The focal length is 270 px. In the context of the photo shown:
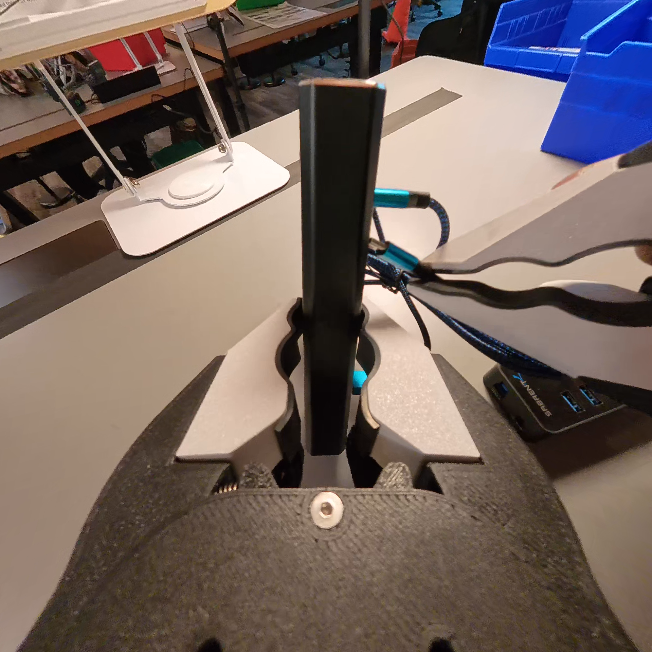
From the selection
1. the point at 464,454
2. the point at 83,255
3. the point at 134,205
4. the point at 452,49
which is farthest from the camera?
the point at 452,49

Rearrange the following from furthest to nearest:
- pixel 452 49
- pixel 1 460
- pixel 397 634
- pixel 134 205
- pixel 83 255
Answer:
pixel 452 49
pixel 134 205
pixel 83 255
pixel 1 460
pixel 397 634

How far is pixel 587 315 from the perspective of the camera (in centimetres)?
8.1

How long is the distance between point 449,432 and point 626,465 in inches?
7.31

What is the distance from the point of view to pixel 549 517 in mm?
53

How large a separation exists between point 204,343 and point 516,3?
814mm

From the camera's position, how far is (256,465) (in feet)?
0.199

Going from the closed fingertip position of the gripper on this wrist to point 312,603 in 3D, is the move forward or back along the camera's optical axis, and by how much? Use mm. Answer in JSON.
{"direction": "back", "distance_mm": 112}

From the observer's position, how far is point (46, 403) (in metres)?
0.223

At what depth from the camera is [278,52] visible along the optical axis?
4.453 feet

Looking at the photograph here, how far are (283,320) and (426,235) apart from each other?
232mm

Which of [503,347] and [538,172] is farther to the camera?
[538,172]

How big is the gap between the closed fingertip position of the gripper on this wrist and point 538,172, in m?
0.346

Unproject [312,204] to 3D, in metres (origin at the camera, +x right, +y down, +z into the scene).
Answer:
(-0.004, -0.037, 0.084)

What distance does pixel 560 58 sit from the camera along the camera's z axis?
1.510 ft

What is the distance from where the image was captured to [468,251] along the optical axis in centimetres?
9.8

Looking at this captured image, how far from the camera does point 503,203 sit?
0.985 feet

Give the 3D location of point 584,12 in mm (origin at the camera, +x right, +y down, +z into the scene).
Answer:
(555, -672, 587)

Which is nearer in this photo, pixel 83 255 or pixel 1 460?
pixel 1 460

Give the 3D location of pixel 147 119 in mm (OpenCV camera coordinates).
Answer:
(-786, -910, 1202)

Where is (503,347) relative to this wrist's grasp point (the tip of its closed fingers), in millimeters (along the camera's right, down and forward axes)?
(74, 25, -39)

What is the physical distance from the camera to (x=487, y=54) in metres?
0.537

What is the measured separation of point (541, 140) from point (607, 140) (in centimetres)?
7.9

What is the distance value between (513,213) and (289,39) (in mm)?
1976

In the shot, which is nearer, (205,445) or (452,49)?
(205,445)

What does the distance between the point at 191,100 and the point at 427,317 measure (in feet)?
5.271

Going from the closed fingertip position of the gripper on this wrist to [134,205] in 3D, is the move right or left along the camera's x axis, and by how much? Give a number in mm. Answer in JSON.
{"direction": "left", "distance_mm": 254}
